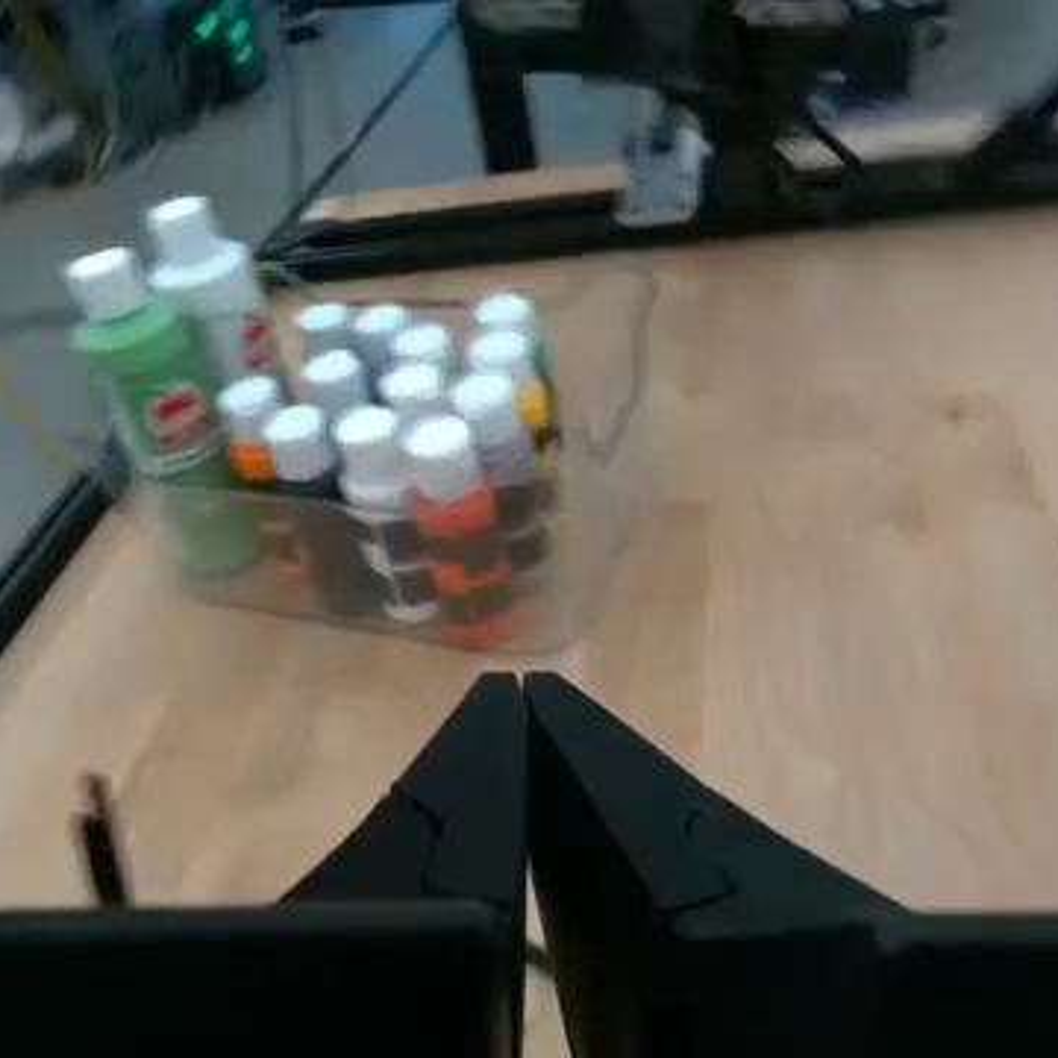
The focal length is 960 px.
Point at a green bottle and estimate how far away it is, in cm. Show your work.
Position in the image: (133, 339)
Edge pixels: (91, 253), (246, 566)
Size in pixels = √((246 − 91)² + (566 − 253)²) = 349 px
Actual size ≈ 15.4 cm
Distance from the camera = focal length × actual size / size in pixels = 960 × 15.4 / 349 = 42.4 cm
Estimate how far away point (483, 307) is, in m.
0.427
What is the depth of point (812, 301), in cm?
57.1
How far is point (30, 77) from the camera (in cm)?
395.9
